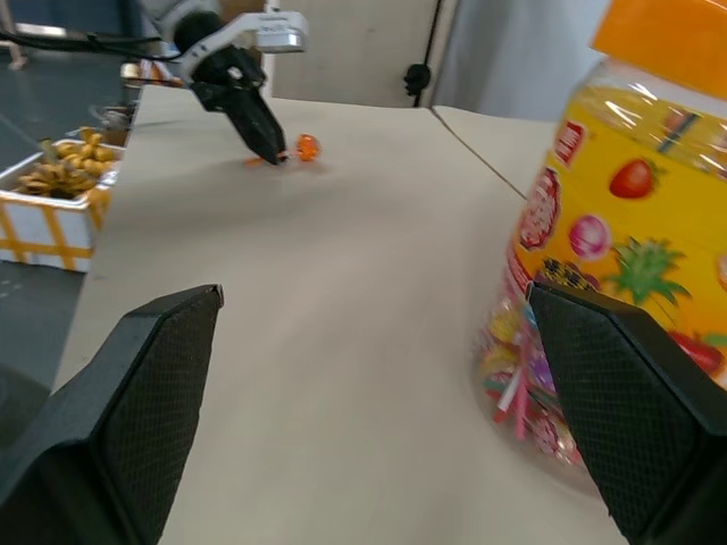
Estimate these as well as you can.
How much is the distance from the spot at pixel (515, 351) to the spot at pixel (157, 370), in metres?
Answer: 0.175 m
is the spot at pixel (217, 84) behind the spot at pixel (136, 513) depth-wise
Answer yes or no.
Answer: Yes
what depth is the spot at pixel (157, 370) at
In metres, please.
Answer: 0.068 m
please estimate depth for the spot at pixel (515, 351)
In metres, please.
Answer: 0.208 m
